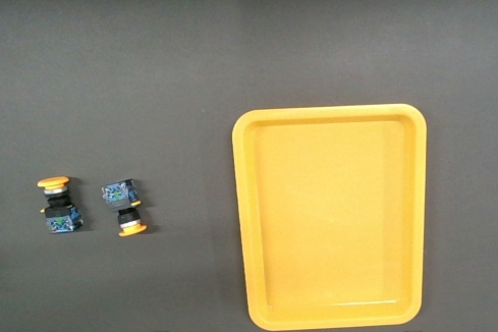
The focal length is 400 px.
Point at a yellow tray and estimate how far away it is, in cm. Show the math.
Location: (331, 177)
Endpoints: (327, 107), (338, 326)
Apparent size = √((338 - 327)² + (326 - 107)²) = 219 px
Real size ≈ 33.3 cm
Depth = focal length · real size / apparent size = 400 · 33.3 / 219 = 60.8 cm
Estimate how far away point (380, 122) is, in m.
0.56
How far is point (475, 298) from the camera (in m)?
0.64
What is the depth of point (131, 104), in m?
0.55
